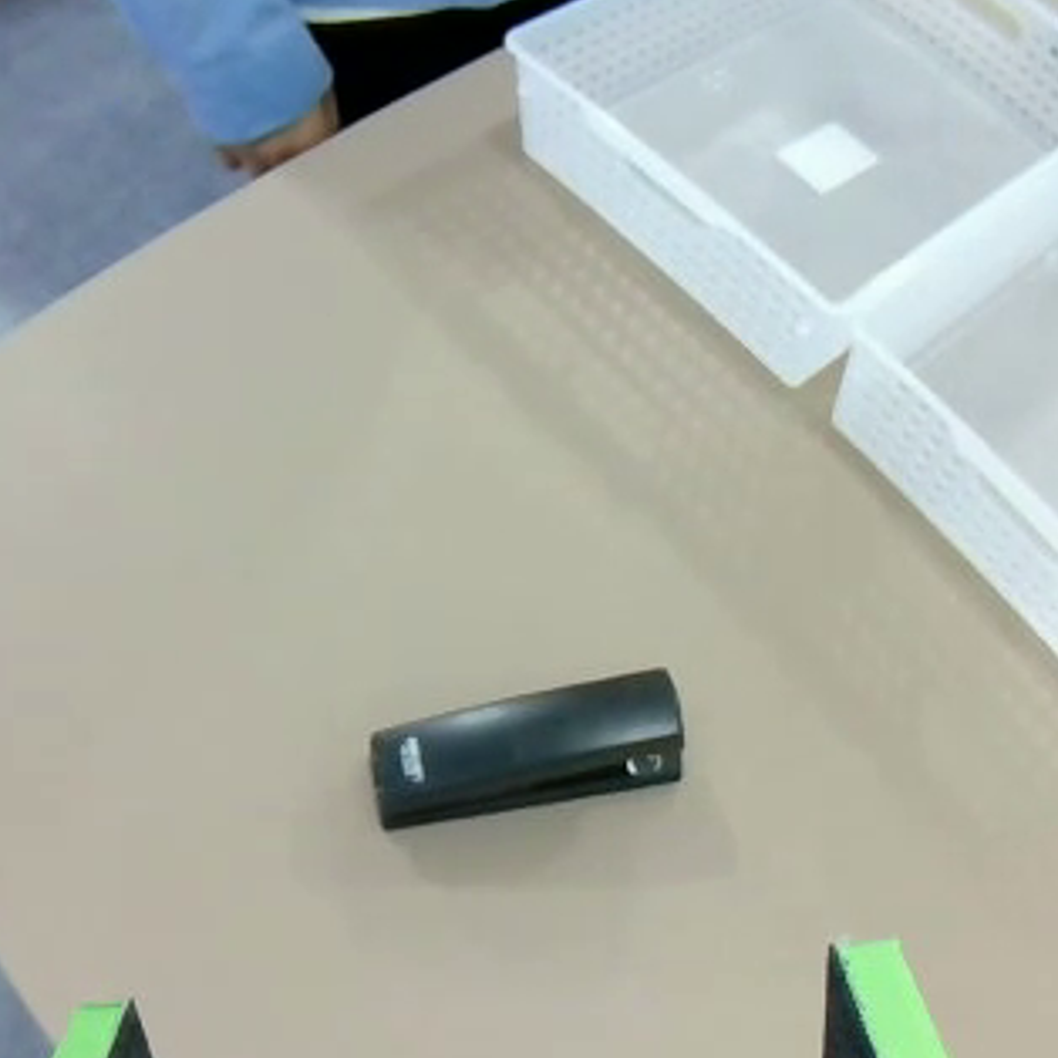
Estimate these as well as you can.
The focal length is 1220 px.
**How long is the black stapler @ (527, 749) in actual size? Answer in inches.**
4.5 inches

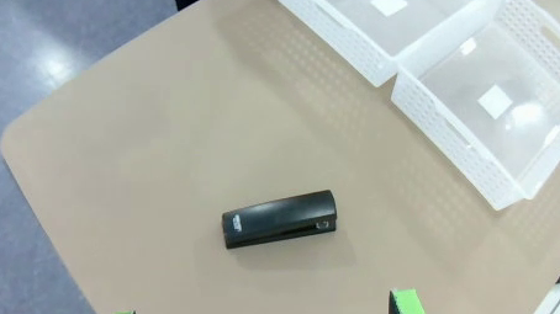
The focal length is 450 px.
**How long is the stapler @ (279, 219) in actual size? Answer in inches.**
4.5 inches

